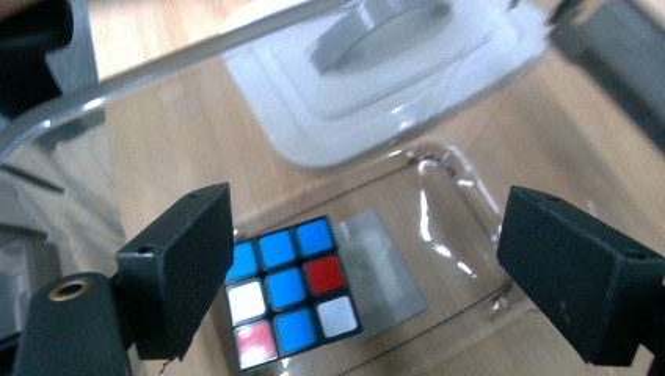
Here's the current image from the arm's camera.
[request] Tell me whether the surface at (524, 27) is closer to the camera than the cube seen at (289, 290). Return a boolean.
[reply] False
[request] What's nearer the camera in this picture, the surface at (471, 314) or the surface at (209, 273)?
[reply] The surface at (209, 273) sits closer.
